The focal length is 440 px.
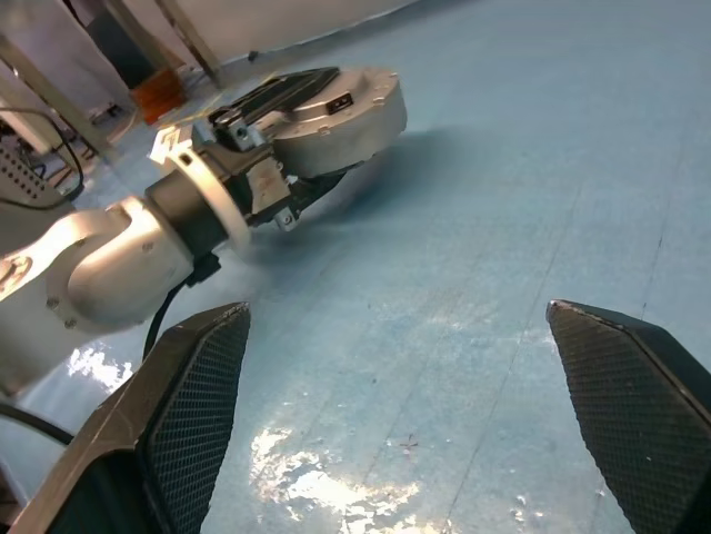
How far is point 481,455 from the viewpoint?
0.161 meters

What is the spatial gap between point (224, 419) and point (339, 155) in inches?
7.57

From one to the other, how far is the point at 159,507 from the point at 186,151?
20.5 cm

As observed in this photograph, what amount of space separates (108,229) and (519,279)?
0.201m

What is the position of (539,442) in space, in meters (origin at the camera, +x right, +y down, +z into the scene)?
(0.067, 0.062, 0.154)

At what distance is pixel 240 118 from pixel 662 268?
0.215 m

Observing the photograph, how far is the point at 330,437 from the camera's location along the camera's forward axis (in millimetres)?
194

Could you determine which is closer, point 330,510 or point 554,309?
point 554,309

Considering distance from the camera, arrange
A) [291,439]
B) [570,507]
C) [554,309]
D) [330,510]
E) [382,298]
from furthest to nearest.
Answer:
[382,298] > [291,439] > [330,510] > [570,507] > [554,309]

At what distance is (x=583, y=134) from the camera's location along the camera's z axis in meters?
0.257

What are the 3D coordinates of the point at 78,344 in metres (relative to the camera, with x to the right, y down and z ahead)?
(-0.136, 0.038, 0.218)

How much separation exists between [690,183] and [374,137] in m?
0.156

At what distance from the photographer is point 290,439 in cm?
20.2

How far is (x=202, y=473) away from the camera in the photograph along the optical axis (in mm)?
74

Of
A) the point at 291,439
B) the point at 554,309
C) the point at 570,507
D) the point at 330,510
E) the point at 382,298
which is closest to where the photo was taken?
the point at 554,309

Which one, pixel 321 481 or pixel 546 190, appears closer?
pixel 321 481

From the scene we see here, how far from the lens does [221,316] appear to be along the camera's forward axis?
89 millimetres

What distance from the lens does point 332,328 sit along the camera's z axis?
0.237 m

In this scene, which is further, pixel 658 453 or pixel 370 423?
pixel 370 423

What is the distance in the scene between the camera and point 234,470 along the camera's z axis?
0.667 feet

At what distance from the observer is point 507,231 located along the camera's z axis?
23.1cm

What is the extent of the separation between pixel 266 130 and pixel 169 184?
63 millimetres

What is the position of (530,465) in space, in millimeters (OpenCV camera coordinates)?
(62, 69, 151)
